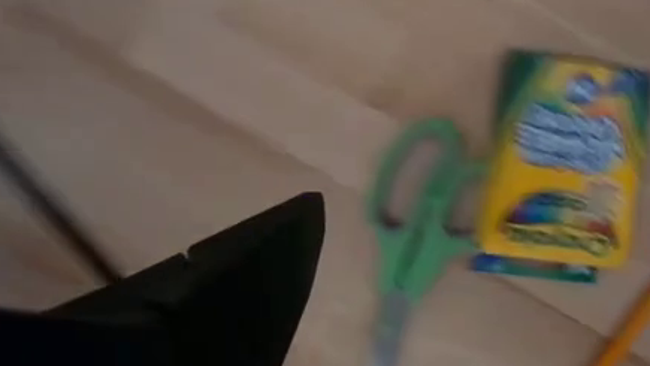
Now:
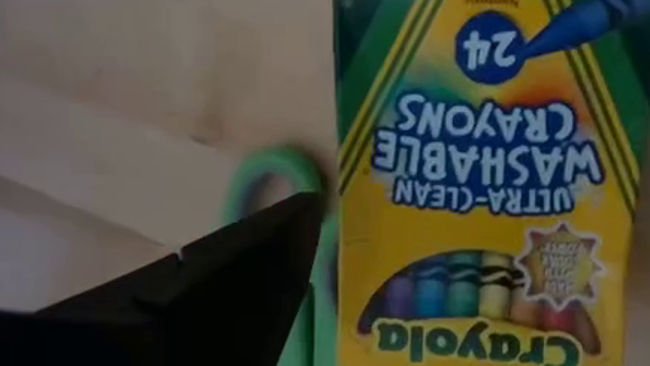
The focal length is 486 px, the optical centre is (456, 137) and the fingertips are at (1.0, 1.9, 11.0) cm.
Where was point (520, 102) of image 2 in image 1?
[592, 116]
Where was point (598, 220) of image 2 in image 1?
[621, 178]
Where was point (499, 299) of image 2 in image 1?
[570, 215]
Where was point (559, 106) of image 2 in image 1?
[609, 124]
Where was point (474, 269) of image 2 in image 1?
[556, 199]
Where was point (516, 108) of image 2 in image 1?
[589, 119]
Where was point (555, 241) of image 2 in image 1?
[600, 187]
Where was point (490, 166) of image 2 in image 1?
[574, 147]
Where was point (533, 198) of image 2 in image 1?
[592, 165]
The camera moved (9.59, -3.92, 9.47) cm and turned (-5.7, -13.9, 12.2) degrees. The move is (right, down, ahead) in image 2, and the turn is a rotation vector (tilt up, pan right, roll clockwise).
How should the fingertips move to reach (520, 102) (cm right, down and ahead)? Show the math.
In image 1: (592, 116)
Lens distortion: small
Without the rotation = (592, 116) rotated by (5.7, 13.9, -12.2) degrees = (719, 17)
Disparity in x = 719 − 520 = 199 px
Pixels from centre = 719 − 456 = 263 px
Depth = (focal length × move right − pixels from centre × move ahead) ÷ disparity = (486 × 9.59 − 263 × 9.47) ÷ 199 = (4660.74 − 2490.61) ÷ 199 = 2170.13 ÷ 199 = 10.9 cm
Right of the camera = (x − centre x) × depth ÷ focal length = (520 − 456) × 10.9 ÷ 486 = 1.4 cm
Down from the camera = (y − centre y) × depth ÷ focal length = (102 − 137) × 10.9 ÷ 486 = -0.8 cm
Offset = (right, down, depth) − fingertips = (1.4, -0.8, 10.9) − (1.0, 1.9, 11.0) = (0.4, -2.7, -0.1) cm
Is that point where the fingertips would close? no
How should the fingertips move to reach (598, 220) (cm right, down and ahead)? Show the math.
In image 1: (621, 178)
Lens distortion: small
Without the rotation = (621, 178) rotated by (5.7, 13.9, -12.2) degrees = (767, 78)
Disparity in x = 767 − 598 = 169 px
Pixels from centre = 767 − 456 = 311 px
Depth = (focal length × move right − pixels from centre × move ahead) ÷ disparity = (486 × 9.59 − 311 × 9.47) ÷ 169 = (4660.74 − 2945.17) ÷ 169 = 1715.57 ÷ 169 = 10.2 cm
Right of the camera = (x − centre x) × depth ÷ focal length = (598 − 456) × 10.2 ÷ 486 = 3.0 cm
Down from the camera = (y − centre y) × depth ÷ focal length = (220 − 137) × 10.2 ÷ 486 = 1.7 cm
Offset = (right, down, depth) − fingertips = (3.0, 1.7, 10.2) − (1.0, 1.9, 11.0) = (2.0, -0.2, -0.8) cm
Is that point where the fingertips would close? yes
